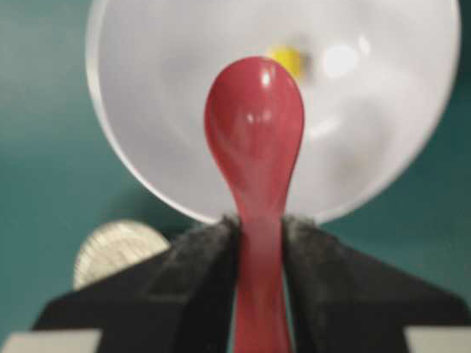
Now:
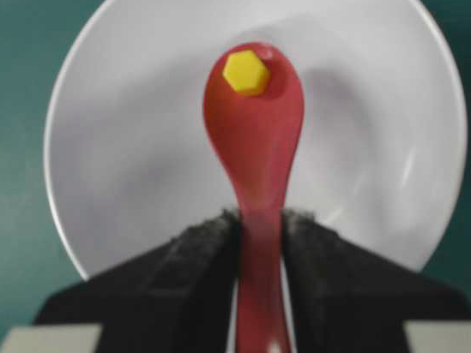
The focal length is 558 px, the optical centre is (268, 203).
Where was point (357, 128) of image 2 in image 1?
[384, 23]
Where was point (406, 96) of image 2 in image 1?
[432, 2]
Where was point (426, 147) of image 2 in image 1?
[438, 55]
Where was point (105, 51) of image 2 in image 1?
out of view
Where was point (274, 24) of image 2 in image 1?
out of view
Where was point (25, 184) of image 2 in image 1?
[76, 26]
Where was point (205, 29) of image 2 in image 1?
out of view
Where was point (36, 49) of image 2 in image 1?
out of view
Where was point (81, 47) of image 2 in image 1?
out of view
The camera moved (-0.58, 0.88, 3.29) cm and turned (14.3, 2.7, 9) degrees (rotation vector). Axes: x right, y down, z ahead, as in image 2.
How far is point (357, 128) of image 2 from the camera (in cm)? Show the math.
Same point in image 1: (384, 23)
Lens distortion: small
With the camera's turn undone = (384, 23) rotated by (-14.3, -2.7, -9) degrees = (335, 156)
Parallax in y = 156 - 128 = 28 px
Pixels from centre = 156 - 203 = -47 px
Depth = (focal length · move down - pixels from centre · move ahead) / parallax = (558 · 0.88 - (-47) · 3.29) / 28 = (491.04 - (-154.63)) / 28 = 645.67 / 28 = 23.1 cm
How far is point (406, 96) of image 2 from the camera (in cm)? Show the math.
Same point in image 1: (432, 2)
Lens distortion: small
With the camera's turn undone = (432, 2) rotated by (-14.3, -2.7, -9) degrees = (375, 131)
Parallax in y = 131 - 96 = 35 px
Pixels from centre = 131 - 203 = -72 px
Depth = (focal length · move down - pixels from centre · move ahead) / parallax = (558 · 0.88 - (-72) · 3.29) / 35 = (491.04 - (-236.88)) / 35 = 727.92 / 35 = 20.8 cm
